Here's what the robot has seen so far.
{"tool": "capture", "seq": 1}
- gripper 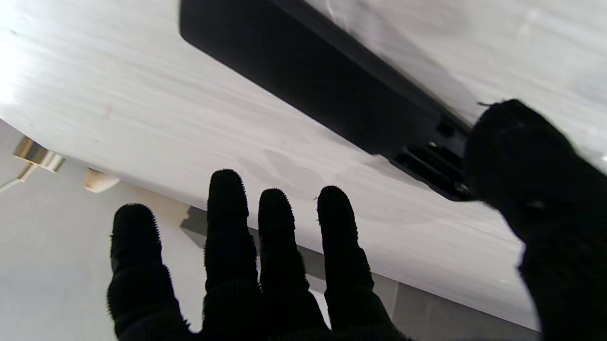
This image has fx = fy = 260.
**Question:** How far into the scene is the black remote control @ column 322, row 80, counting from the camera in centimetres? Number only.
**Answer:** 10.9

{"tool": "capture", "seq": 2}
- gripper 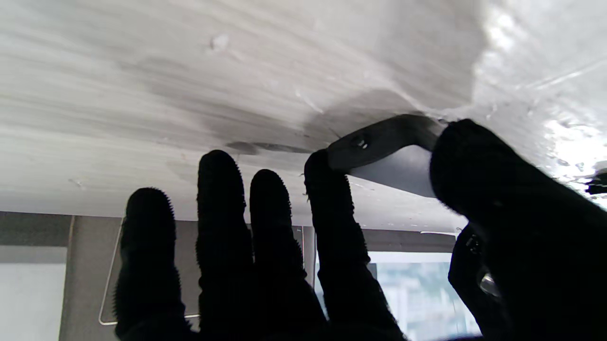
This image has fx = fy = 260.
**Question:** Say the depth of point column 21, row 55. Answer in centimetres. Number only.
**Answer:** 6.0

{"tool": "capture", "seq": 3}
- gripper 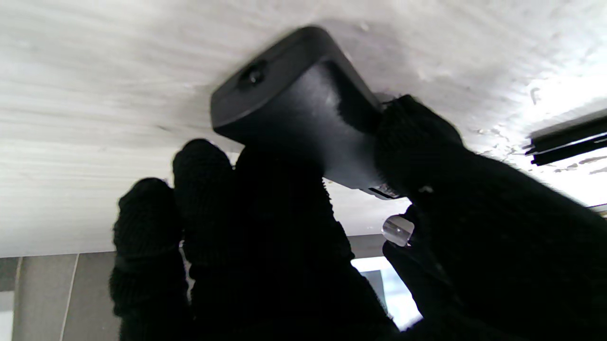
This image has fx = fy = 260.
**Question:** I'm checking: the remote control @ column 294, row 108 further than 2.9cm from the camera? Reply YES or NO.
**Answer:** YES

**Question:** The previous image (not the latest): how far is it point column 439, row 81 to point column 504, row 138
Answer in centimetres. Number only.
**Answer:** 5.9

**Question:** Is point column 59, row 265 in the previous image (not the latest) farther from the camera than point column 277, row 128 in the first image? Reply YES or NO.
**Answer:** YES

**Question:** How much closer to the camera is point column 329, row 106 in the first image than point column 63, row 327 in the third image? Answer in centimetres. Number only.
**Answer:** 19.2

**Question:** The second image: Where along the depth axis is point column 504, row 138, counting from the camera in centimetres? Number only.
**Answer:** 10.6

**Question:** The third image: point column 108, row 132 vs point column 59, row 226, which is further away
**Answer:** point column 59, row 226

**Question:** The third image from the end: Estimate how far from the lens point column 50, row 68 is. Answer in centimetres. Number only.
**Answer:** 18.2

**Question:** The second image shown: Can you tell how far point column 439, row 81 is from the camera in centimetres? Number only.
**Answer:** 7.0

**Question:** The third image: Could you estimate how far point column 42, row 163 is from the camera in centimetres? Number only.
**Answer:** 10.0

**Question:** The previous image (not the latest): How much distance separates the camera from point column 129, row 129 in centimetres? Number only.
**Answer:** 9.7

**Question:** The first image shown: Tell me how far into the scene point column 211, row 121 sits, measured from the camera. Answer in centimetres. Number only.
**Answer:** 17.5

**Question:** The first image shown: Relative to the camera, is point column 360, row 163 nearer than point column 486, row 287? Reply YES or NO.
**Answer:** YES

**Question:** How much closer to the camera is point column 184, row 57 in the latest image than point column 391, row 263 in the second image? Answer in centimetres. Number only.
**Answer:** 56.6

